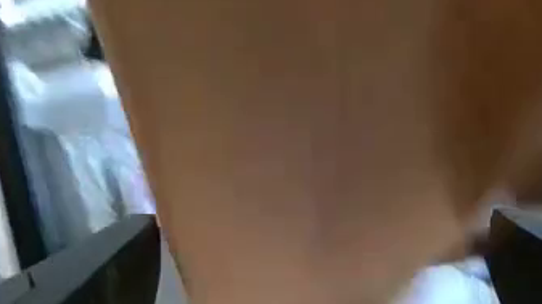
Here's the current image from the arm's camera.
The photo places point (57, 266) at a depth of 7.8 cm.
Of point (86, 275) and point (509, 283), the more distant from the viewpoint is point (509, 283).
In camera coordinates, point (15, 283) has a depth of 7.2 cm.
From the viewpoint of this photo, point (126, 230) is 9.4 cm away.
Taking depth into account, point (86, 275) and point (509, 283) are 7.5 cm apart.
